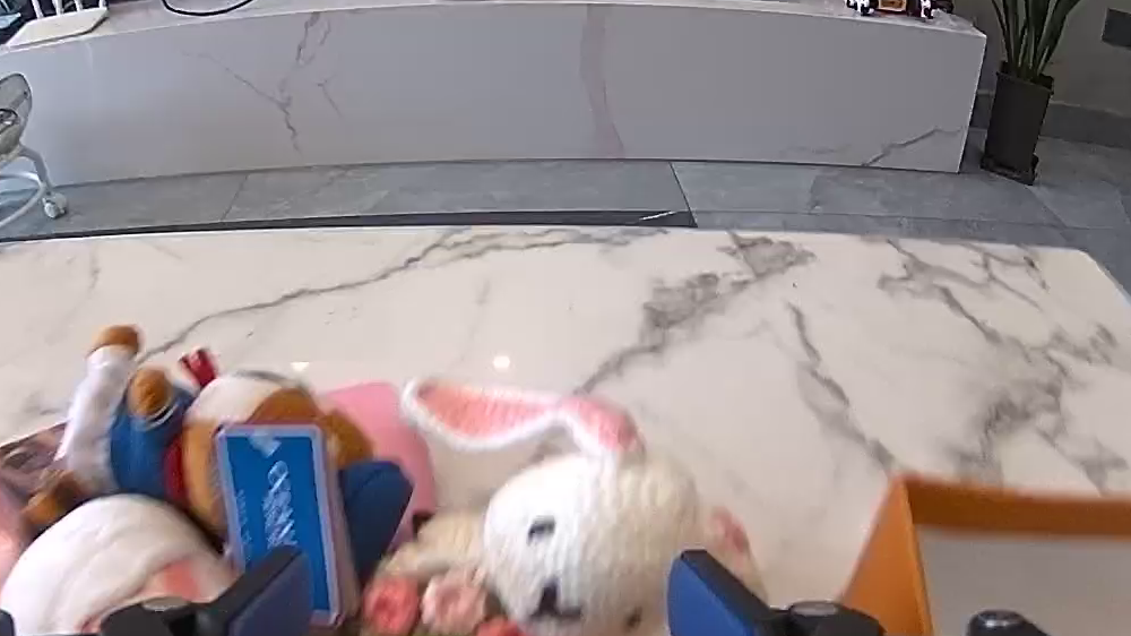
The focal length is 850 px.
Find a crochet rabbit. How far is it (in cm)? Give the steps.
Position in the image: (579, 538)
Endpoints: (486, 576), (691, 479)
Size in pixels = √((691 - 486)² + (576 - 479)²) = 227 px
Actual size ≈ 6.0 cm
Distance from the camera = focal length × actual size / size in pixels = 850 × 6.0 / 227 = 22.5 cm
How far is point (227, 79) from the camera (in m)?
1.411
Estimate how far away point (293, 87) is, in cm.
142.5
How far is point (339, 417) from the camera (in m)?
0.266
